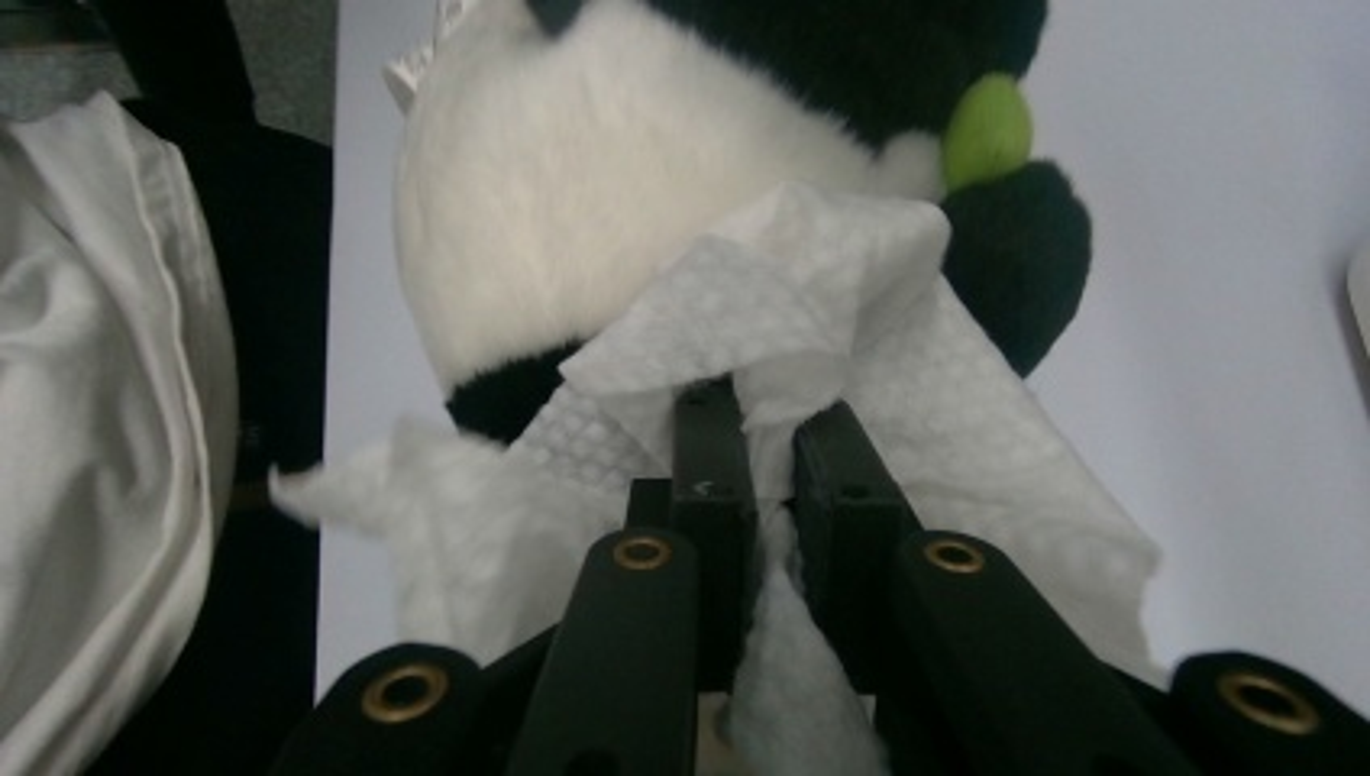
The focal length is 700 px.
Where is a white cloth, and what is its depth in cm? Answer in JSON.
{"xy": [117, 347], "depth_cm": 25.2}
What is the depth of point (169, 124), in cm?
32.9
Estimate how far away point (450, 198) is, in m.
0.12
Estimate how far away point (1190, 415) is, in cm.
24.9
